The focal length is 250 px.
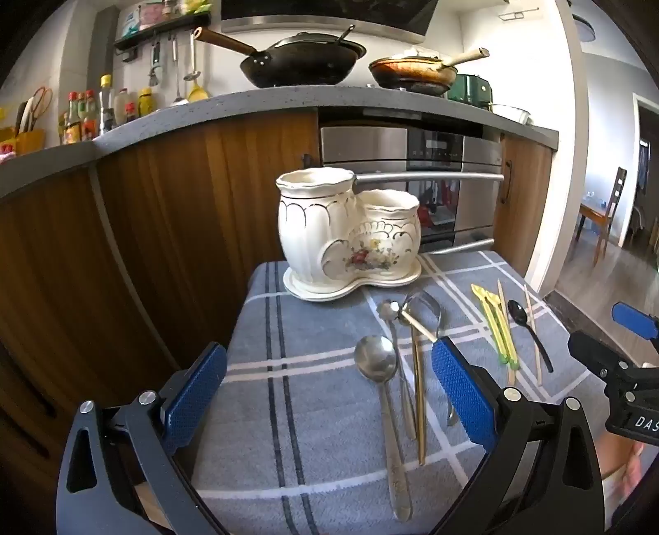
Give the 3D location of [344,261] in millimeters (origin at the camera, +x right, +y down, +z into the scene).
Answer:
(16, -11, 282)

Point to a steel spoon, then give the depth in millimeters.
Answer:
(377,371), 222 millimeters

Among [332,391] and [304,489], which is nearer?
[304,489]

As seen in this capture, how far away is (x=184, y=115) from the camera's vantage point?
32.1 cm

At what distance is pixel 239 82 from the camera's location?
2.421 ft

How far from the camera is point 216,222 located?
0.47 m

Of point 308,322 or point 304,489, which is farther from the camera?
point 308,322

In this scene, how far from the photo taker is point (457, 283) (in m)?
0.34

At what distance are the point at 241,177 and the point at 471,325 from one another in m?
0.45

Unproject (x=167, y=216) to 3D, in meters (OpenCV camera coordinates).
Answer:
(-0.324, -0.111, 0.423)

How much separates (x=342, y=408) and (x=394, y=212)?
0.20 metres

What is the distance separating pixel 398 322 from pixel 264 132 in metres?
0.40

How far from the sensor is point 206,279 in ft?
1.70

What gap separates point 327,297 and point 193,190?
1.124ft

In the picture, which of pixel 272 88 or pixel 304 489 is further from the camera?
pixel 272 88

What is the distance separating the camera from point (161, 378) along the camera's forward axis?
49.7 cm

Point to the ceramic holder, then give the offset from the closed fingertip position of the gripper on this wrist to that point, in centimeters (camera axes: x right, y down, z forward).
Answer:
[348,231], offset (2.0, -7.8, 13.3)

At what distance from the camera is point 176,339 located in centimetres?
56.5

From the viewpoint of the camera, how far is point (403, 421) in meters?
0.18
